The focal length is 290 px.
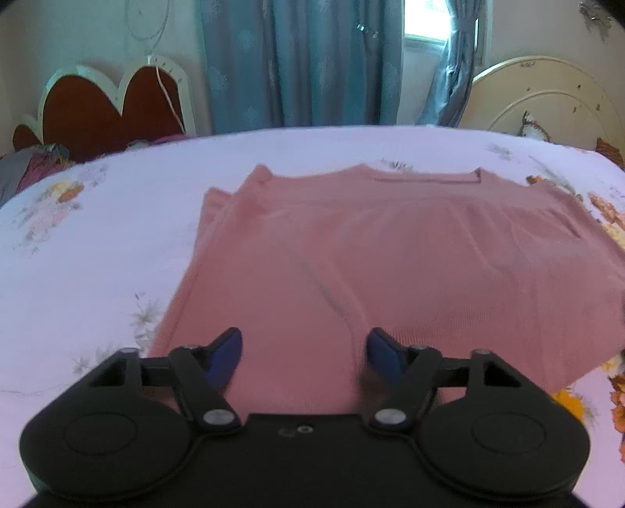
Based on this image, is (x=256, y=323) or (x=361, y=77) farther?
(x=361, y=77)

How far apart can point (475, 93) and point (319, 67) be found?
2.574 feet

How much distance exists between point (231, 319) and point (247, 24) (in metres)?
1.248

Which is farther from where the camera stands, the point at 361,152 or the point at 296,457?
the point at 361,152

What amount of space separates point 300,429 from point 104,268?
254 mm

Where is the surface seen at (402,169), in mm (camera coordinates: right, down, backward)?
(125, -124, -346)

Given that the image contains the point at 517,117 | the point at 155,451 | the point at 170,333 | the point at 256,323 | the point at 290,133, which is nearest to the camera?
the point at 155,451

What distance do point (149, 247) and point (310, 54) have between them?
3.843 feet

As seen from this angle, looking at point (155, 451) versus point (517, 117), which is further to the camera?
point (517, 117)

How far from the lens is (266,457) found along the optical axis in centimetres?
4.9

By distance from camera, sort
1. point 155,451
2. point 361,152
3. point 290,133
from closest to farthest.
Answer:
point 155,451 → point 361,152 → point 290,133

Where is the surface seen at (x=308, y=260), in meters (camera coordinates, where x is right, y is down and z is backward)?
(0.002, -0.004, -0.223)

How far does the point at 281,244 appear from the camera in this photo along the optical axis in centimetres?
23.8

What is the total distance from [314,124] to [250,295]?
47.86 inches

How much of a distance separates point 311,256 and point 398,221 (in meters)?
0.095

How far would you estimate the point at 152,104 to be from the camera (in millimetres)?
1092

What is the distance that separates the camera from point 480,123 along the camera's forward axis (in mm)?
1178

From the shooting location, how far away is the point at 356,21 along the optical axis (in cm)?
87.1

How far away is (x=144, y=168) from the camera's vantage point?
39.5 centimetres

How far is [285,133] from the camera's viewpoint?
1.507 feet

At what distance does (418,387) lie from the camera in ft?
0.241

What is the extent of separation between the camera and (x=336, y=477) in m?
0.044

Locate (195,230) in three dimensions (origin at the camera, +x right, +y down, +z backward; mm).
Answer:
(-105, -34, -262)
